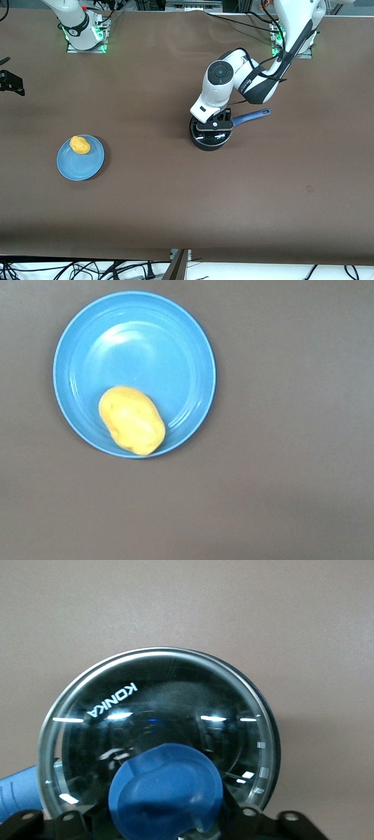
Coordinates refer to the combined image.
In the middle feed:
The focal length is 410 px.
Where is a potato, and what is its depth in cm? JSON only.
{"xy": [132, 421], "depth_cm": 48.5}
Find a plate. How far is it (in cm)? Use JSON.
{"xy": [141, 333], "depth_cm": 50.2}
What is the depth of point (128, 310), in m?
0.492
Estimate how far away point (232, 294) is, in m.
0.495
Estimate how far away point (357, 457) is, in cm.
54.0
